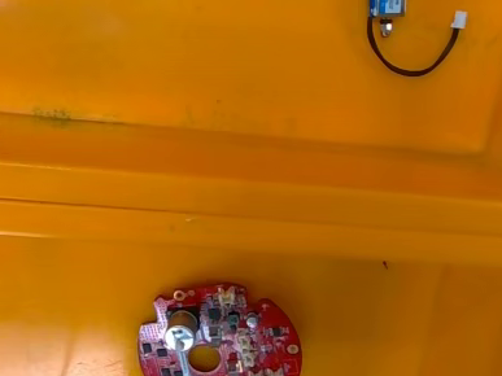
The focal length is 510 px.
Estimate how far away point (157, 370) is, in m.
0.29
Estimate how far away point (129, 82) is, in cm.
25.1
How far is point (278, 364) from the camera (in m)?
0.28
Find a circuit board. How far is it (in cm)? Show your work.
Pixel: (258, 352)
Endpoints: (139, 348), (301, 358)
Apparent size = √((301 - 139)² + (358 - 348)²) = 162 px
Physical size ≈ 9.1 cm
Distance = focal length × physical size / apparent size = 510 × 9.1 / 162 = 28.6 cm
